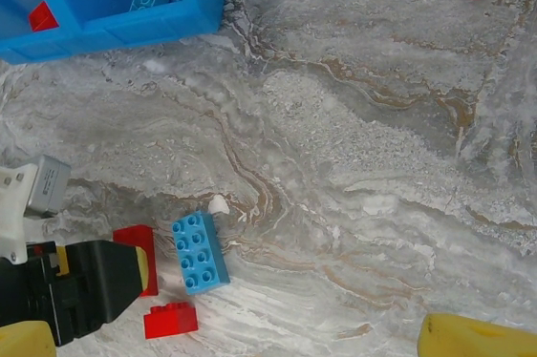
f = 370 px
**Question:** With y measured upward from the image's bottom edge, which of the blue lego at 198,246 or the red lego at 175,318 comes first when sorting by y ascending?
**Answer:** The red lego.

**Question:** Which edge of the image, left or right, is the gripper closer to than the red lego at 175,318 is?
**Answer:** Right.

